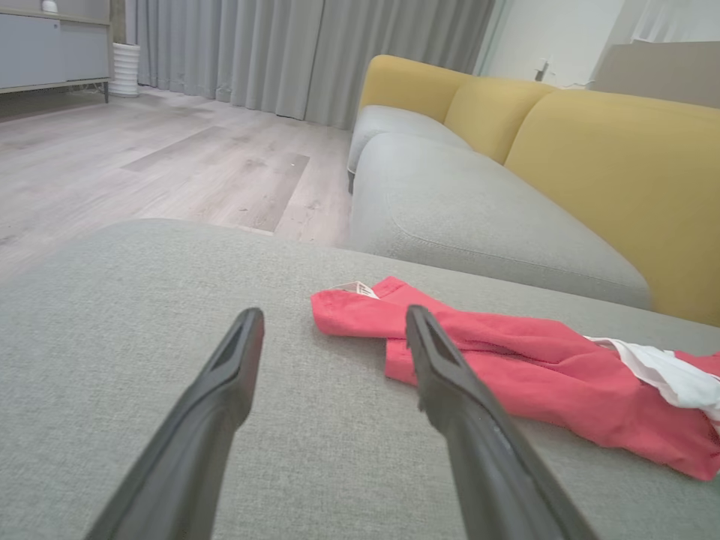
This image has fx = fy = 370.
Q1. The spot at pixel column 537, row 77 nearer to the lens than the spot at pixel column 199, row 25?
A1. Yep.

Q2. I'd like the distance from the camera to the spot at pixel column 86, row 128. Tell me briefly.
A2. Estimated at 1.87 m.

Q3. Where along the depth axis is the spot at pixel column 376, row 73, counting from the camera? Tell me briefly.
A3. Approximately 2.69 m.

